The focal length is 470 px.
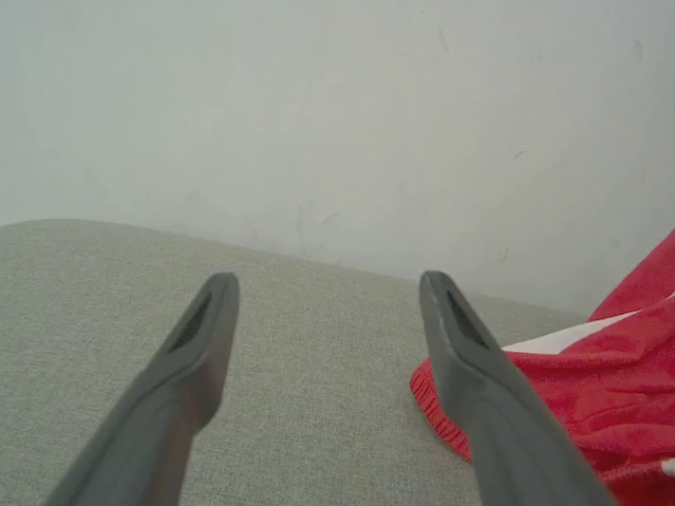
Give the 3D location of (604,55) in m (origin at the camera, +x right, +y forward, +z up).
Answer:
(0.274, 0.457, 0.203)

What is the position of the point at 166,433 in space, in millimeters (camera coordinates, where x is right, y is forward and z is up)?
(-25, 69, -26)

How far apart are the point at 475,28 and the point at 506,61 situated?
4.8 cm

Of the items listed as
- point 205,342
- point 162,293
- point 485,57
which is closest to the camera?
point 205,342

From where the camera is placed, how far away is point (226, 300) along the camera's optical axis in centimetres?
9.5

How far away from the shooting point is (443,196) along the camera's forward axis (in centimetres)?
55.4

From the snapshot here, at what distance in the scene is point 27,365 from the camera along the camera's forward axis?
281 mm

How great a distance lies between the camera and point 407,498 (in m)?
0.24

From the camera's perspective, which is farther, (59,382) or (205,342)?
(59,382)

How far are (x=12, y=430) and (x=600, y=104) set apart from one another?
22.28 inches

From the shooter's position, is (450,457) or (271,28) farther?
(271,28)

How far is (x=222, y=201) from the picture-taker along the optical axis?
0.59 m

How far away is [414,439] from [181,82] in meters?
0.44

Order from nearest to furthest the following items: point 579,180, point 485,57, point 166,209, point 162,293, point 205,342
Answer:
1. point 205,342
2. point 162,293
3. point 485,57
4. point 579,180
5. point 166,209

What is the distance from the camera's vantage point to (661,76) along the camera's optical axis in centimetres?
46.0

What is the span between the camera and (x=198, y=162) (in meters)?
0.56

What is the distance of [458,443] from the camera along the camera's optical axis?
267 mm

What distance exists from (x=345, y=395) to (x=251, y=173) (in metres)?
0.34

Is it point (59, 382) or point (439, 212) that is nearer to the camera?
point (59, 382)

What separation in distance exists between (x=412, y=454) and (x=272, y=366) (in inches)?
3.96

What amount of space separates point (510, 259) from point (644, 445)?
35.1 centimetres

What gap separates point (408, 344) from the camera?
35.2 centimetres

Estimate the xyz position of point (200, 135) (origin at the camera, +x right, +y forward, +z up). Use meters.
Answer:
(-0.162, 0.545, 0.139)
